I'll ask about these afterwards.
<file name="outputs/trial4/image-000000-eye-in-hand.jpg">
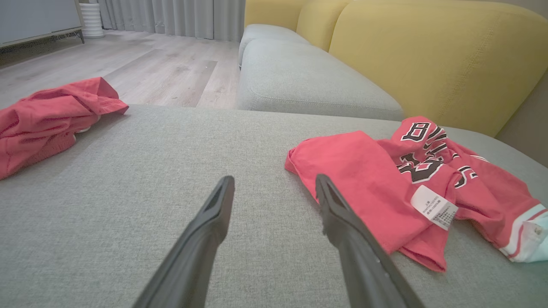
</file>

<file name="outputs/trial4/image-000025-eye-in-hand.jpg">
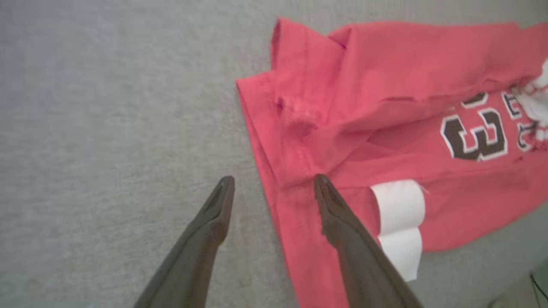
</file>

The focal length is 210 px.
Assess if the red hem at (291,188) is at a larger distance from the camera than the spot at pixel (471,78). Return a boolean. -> false
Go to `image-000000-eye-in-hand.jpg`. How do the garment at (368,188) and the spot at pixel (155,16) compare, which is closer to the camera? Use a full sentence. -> Of the garment at (368,188) and the spot at pixel (155,16), the one in front from the camera's view is the garment at (368,188).
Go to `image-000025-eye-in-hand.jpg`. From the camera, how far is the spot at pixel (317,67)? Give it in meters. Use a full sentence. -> Seen from the camera, the spot at pixel (317,67) lies at a depth of 0.122 metres.
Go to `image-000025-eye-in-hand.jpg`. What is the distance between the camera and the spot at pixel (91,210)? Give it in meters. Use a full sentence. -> The spot at pixel (91,210) appears at a camera distance of 0.098 metres.
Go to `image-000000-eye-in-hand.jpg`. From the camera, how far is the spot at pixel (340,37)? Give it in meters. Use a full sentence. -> The depth at the spot at pixel (340,37) is 1.357 metres.
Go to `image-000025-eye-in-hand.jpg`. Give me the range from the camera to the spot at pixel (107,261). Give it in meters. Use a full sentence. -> In camera coordinates, the spot at pixel (107,261) has a depth of 0.097 metres.
